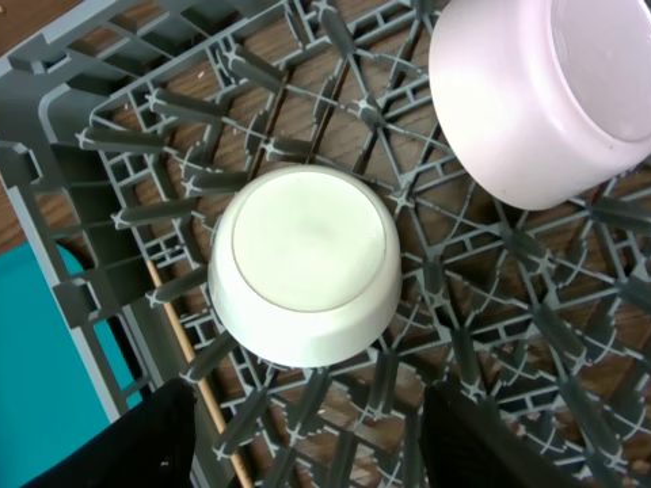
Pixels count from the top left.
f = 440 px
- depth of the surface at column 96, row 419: 39.7 centimeters
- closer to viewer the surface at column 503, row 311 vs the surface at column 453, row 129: the surface at column 453, row 129
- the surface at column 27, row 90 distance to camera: 27.3 centimeters
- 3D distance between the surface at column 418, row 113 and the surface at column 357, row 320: 15.2 centimeters
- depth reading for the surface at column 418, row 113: 29.5 centimeters
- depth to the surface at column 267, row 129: 32.0 centimeters
